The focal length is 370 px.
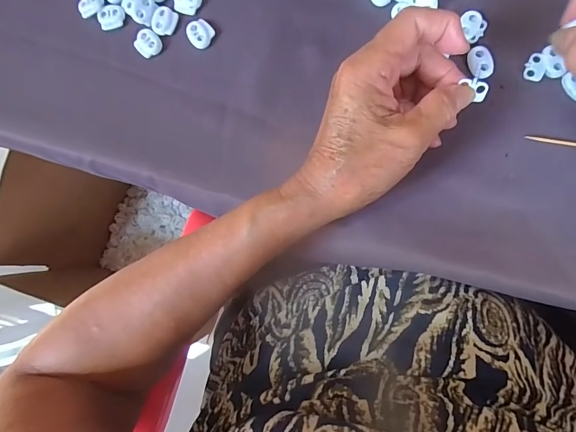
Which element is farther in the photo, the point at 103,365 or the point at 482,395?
the point at 103,365

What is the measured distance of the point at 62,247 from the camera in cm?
77.0

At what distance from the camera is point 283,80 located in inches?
11.02

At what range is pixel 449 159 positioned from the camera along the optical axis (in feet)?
0.81

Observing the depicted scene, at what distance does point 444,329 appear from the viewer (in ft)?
0.77

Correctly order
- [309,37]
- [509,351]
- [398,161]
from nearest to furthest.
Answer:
[398,161], [509,351], [309,37]

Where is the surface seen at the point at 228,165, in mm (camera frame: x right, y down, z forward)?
(-46, -39, 285)

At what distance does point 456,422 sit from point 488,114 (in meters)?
0.20

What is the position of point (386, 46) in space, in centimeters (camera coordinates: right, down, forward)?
(5.3, -9.2, 19.6)

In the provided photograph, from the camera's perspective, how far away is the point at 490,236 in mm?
242

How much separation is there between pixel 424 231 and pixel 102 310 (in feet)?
0.73

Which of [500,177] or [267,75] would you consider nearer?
[500,177]

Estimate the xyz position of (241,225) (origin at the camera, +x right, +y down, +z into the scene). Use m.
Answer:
(-0.028, 0.006, 0.228)

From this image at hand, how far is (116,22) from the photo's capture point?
30.9 centimetres

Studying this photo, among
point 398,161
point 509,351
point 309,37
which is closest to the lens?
point 398,161

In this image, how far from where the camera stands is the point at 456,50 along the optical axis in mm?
209

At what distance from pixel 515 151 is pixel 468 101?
0.06 meters

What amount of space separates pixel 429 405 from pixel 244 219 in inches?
5.77

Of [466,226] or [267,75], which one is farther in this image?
[267,75]

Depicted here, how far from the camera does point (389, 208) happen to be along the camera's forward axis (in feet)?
0.83

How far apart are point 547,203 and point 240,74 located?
0.24 meters

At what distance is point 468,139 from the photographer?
0.25 meters

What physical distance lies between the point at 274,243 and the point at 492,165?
0.518ft
